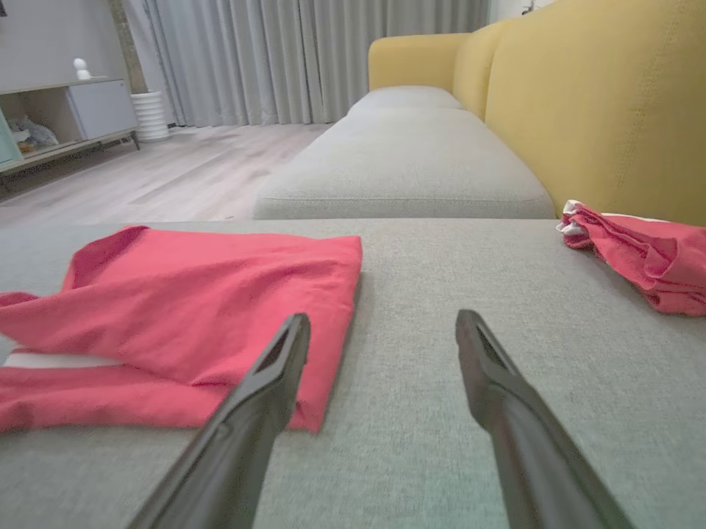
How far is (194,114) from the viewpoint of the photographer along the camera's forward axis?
148.28 inches

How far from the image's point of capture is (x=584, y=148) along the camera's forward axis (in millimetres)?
579

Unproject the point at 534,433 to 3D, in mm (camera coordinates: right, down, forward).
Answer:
(35, 33, 65)

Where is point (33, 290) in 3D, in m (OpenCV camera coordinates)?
(-0.269, 0.022, 0.315)

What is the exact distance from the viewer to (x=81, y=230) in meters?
0.460

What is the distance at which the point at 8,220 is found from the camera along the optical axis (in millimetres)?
1662

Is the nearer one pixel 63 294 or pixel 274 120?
pixel 63 294

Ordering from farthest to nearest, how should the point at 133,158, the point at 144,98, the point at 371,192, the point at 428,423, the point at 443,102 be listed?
the point at 144,98 > the point at 133,158 > the point at 443,102 > the point at 371,192 > the point at 428,423

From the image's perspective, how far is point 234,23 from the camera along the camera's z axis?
336.4cm

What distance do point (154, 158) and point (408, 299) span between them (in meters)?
2.794

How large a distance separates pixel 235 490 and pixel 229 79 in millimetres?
4090

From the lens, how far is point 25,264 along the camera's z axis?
36.7 centimetres

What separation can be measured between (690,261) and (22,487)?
1.284ft

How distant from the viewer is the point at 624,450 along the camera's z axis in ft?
0.516

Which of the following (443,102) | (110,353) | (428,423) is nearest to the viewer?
(428,423)

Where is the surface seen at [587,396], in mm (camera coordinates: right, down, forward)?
(128, 72, 184)

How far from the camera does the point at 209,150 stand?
2.733 m

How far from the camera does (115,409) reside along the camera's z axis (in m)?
0.186

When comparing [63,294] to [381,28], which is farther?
[381,28]

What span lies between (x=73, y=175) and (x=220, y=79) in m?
1.817

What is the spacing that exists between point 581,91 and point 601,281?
482 mm

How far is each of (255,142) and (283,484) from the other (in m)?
3.037
